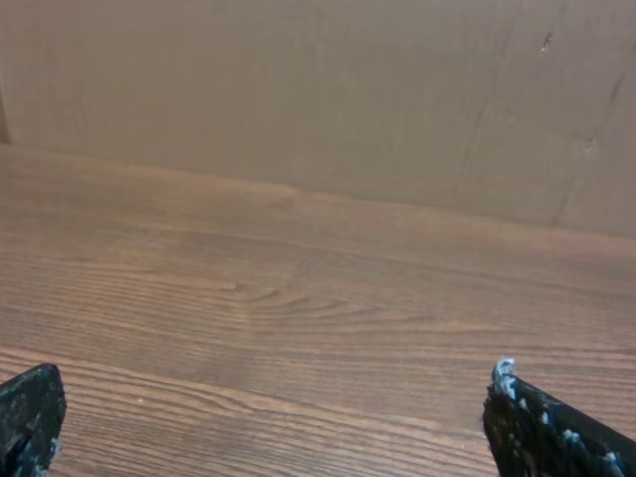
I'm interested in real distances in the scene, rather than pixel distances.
Q: How far would I have to move to get from the point at 518,263 to the point at 533,199 in a straight line?
A: around 14.5 centimeters
Q: Which sits further from the lens, the point at 518,263 or the point at 533,199?
A: the point at 533,199
Q: Does the point at 35,73 fall at a range of less than 100 centimeters from the camera? True or false?
A: true
Q: depth from camera for the point at 509,316
A: around 42.5 centimeters
Q: Estimate the distance between the camera and the point at 207,73.
A: around 56.3 centimeters
Q: What distance separates the point at 543,151 from the camera?
A: around 58.9 centimeters
